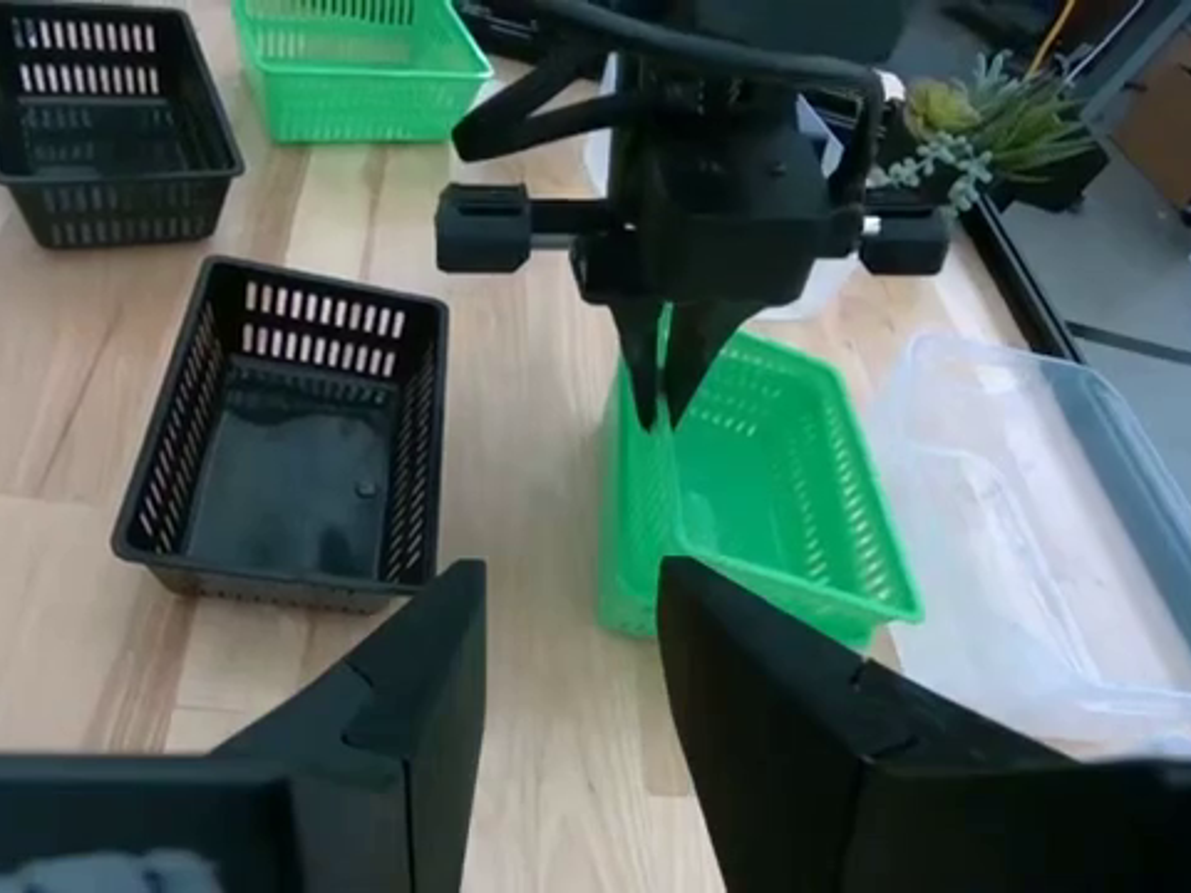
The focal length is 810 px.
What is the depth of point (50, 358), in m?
0.36
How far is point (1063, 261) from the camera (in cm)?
237.8
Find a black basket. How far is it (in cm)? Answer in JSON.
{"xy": [110, 140], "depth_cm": 45.6}
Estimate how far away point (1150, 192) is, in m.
2.88
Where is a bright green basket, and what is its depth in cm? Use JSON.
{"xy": [385, 78], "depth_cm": 47.3}
